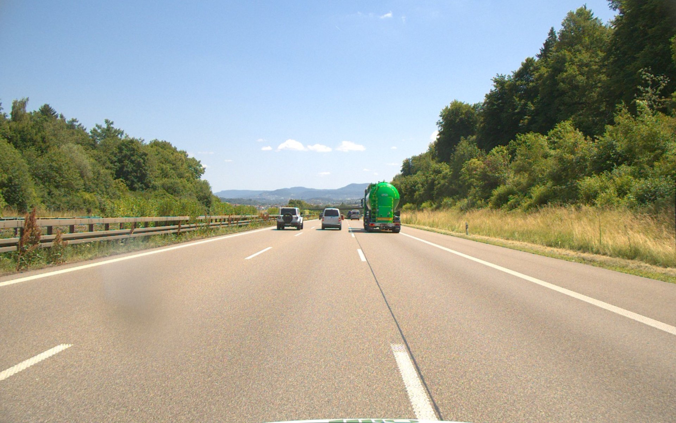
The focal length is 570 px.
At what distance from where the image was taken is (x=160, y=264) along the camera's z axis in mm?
15335

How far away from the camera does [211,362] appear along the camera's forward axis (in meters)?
5.59

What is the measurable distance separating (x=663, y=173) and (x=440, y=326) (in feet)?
78.2

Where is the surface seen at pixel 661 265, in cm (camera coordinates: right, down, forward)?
(900, 154, 1609)

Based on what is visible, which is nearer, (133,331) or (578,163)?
(133,331)

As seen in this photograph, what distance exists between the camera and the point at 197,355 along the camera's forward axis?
5943 millimetres

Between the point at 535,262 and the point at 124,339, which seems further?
the point at 535,262

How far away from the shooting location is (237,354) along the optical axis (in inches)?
234

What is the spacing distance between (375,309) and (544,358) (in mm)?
3214

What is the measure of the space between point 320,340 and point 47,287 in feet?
22.0

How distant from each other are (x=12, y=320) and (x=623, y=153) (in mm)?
33925

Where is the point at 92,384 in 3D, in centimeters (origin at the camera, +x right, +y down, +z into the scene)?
(-216, 144, 489)

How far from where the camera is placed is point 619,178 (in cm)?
2909

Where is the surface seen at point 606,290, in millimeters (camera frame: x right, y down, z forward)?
(5194, 1554, 11218)

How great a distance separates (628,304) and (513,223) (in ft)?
86.6

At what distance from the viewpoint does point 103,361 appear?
5.60 metres

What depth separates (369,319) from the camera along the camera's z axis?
7.90 metres

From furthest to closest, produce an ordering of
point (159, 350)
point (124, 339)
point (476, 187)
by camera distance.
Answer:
point (476, 187)
point (124, 339)
point (159, 350)

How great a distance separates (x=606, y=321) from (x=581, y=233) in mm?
17897

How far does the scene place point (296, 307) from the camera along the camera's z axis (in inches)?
352

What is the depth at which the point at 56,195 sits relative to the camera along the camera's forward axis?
76.0 meters

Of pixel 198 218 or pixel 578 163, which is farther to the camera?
pixel 578 163

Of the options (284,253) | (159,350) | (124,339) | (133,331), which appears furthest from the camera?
(284,253)
